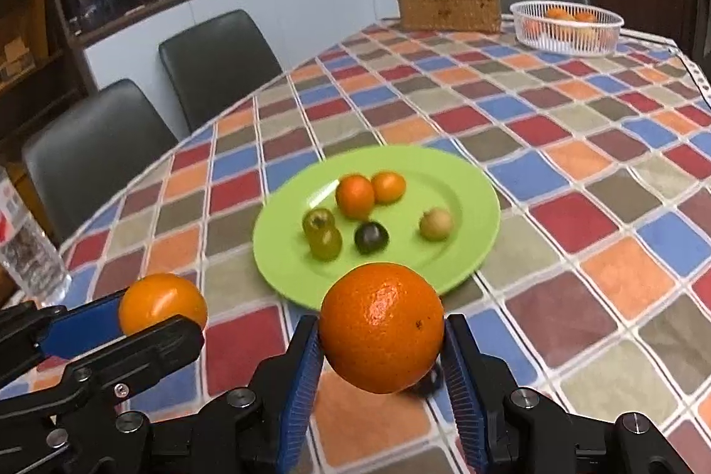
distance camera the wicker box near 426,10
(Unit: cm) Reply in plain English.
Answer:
In this image, the depth of the wicker box near 426,10 is roughly 86.5 centimeters.
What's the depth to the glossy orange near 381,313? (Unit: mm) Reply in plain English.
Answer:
In camera coordinates, the glossy orange near 381,313 has a depth of 105 millimeters.
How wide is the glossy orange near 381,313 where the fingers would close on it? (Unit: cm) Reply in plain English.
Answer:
The estimated width of the glossy orange near 381,313 is 3.7 centimeters.
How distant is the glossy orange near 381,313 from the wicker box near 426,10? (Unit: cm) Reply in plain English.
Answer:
A string stretched from the wicker box near 426,10 to the glossy orange near 381,313 would measure 94.6 centimeters.
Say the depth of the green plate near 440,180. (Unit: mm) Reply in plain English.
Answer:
Relative to the camera, the green plate near 440,180 sits at a depth of 376 millimeters.
